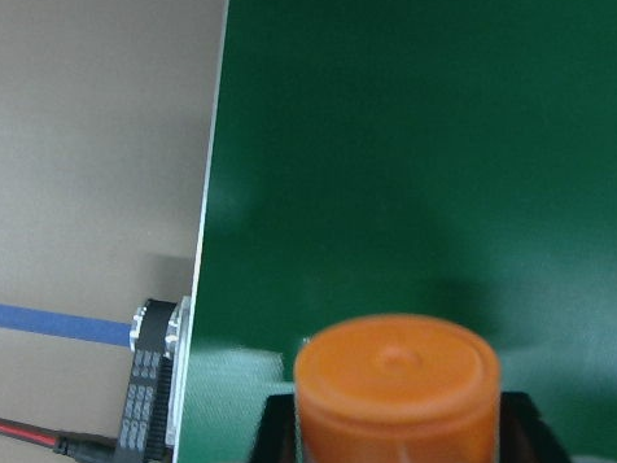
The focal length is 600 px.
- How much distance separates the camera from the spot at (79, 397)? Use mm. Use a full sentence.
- Looking through the camera, the spot at (79, 397) is about 268 millimeters away.
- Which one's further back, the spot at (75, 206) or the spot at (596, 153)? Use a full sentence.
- Of the pair the spot at (75, 206) and the spot at (596, 153), the one farther out is the spot at (75, 206).
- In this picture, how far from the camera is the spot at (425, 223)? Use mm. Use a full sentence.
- The spot at (425, 223) sits 170 millimeters from the camera.
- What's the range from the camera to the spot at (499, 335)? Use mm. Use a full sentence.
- The spot at (499, 335) lies at roughly 171 millimeters from the camera.
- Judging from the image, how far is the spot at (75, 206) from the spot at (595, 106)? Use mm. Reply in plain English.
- Straight-line distance, the spot at (75, 206) to the spot at (595, 106): 201 millimeters.
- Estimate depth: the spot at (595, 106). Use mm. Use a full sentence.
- From where the picture was taken, the spot at (595, 106) is about 159 millimeters away.
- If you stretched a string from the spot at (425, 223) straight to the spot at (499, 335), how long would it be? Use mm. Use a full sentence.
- The segment joining the spot at (425, 223) and the spot at (499, 335) has a length of 39 millimeters.
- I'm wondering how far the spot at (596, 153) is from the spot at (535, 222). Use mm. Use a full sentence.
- The 3D distance between the spot at (535, 222) and the spot at (596, 153) comes to 25 millimeters.
